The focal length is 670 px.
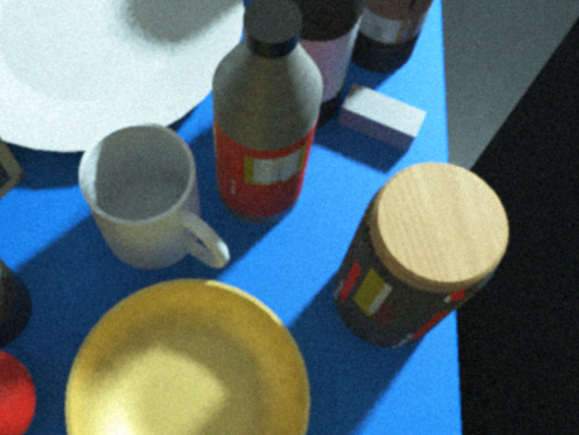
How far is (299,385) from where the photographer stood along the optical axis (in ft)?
1.415

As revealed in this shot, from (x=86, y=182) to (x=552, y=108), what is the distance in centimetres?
70.7

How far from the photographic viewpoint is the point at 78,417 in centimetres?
41.4

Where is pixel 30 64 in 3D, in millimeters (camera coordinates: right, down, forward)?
(-214, -126, 541)

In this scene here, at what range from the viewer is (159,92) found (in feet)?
1.749

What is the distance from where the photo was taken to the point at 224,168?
44.6 cm

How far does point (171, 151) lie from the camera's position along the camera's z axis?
0.457m

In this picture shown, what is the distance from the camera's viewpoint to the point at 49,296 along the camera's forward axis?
473 mm

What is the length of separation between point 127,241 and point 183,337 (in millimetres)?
80

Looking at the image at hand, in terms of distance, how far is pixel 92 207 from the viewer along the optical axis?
1.343 feet

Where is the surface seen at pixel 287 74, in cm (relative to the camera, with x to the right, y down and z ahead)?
(-0.1, -7.6, 35.9)

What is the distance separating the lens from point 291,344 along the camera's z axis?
17.07 inches

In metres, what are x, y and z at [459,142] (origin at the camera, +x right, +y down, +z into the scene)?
(0.394, -0.173, 1.595)

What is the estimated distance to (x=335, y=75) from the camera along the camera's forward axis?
0.479 metres
